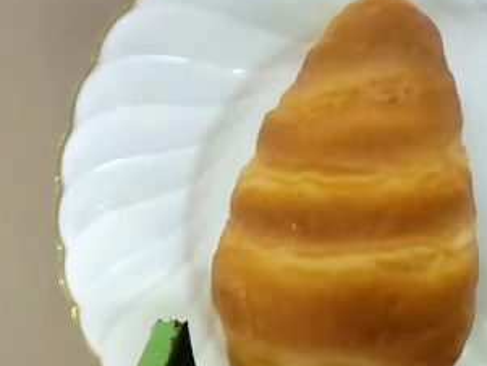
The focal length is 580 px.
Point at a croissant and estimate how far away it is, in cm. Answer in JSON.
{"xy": [347, 259], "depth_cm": 13.0}
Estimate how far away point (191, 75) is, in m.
0.153
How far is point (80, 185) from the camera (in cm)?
16.1
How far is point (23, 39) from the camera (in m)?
0.166
